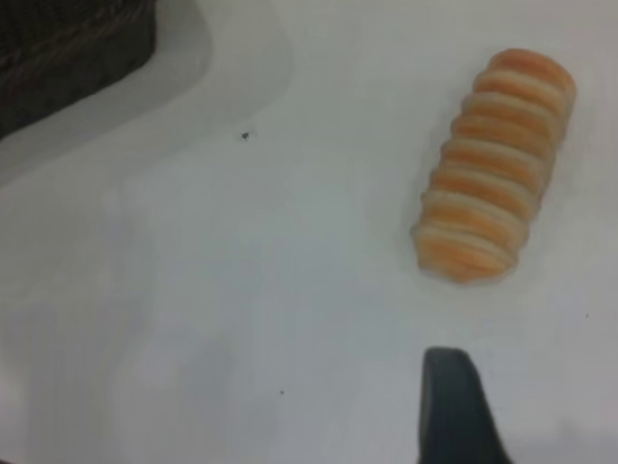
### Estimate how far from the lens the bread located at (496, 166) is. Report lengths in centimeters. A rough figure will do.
38

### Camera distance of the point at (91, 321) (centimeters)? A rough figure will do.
45

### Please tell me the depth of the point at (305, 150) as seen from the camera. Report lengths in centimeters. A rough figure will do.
45

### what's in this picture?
a ridged, golden-brown bread roll or pastry sits on a pale surface, with a dark brown object in the top left corner and a blurry dark gripper finger at the bottom.

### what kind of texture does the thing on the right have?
it has ridges running across it, with darker and lighter bands.

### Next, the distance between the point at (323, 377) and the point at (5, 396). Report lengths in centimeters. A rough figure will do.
21

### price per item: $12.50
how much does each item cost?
each item costs $12.50.

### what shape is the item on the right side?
long and roughly oblong

